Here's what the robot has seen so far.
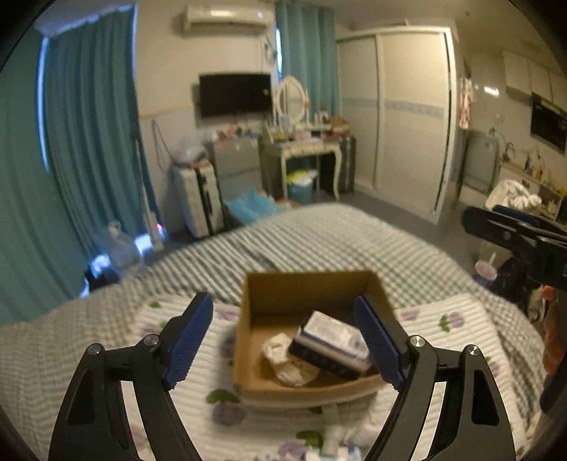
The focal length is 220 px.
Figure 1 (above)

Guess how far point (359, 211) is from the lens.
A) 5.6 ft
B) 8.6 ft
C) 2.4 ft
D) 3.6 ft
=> C
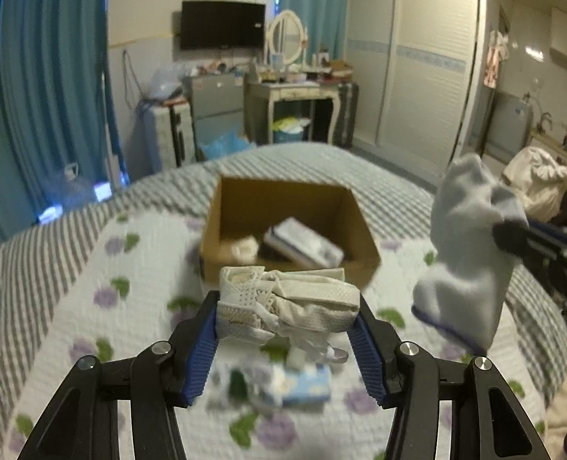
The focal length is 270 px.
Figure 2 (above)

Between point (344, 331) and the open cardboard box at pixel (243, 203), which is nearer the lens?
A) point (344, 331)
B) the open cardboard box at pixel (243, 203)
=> A
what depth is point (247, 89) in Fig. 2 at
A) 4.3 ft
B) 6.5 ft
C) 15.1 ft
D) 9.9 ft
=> B
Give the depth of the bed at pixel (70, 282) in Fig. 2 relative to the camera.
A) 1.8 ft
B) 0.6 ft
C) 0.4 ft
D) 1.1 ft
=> D
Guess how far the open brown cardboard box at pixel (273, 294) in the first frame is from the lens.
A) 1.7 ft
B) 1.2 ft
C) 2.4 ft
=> B
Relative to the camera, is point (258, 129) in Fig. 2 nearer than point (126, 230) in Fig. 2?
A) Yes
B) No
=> B
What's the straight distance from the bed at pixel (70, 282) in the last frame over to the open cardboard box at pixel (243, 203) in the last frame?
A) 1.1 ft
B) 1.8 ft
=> A
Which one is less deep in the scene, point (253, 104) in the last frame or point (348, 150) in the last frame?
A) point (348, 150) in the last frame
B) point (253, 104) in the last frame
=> B
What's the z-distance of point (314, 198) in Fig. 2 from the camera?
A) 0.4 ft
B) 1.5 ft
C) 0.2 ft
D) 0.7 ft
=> B
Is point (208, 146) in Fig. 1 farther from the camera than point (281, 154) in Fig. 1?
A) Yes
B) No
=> B
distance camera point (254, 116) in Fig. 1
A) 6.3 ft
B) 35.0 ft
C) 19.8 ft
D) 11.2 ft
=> A
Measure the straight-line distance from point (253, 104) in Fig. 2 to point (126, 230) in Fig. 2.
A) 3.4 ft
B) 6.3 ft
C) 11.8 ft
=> B
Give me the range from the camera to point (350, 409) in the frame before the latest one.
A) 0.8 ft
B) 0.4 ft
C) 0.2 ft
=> A
